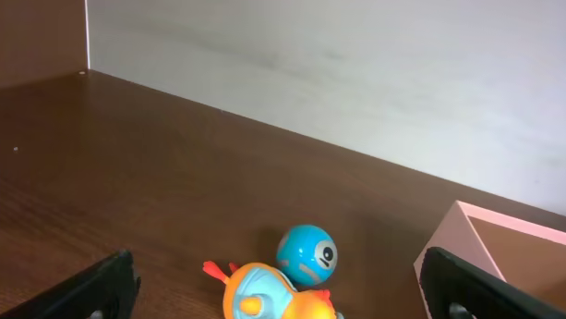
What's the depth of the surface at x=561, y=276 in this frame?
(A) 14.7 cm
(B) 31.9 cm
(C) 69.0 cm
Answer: B
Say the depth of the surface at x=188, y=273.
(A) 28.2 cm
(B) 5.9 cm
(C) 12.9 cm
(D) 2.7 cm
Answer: A
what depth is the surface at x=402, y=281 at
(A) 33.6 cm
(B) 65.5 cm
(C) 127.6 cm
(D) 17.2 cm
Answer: A
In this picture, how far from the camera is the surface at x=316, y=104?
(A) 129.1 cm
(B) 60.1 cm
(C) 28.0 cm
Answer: B
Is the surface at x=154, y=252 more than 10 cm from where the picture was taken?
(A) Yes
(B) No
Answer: A
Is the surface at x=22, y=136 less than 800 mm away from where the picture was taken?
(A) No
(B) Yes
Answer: B
